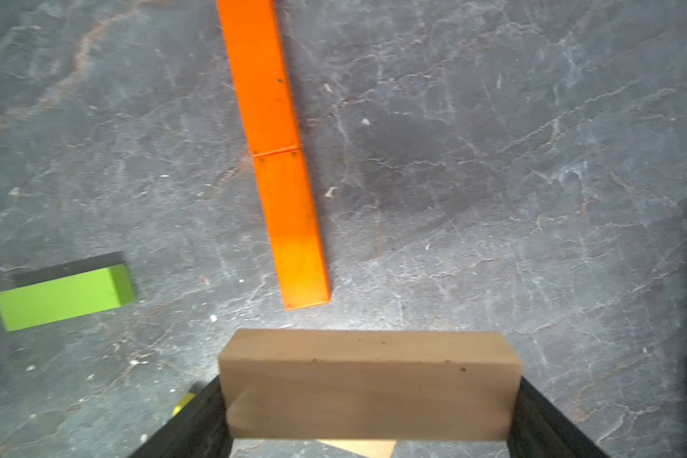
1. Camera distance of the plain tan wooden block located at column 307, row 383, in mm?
approximately 82 mm
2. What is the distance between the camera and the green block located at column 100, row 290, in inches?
approximately 6.9 in
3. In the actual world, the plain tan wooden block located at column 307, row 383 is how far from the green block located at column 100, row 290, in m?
approximately 0.179 m
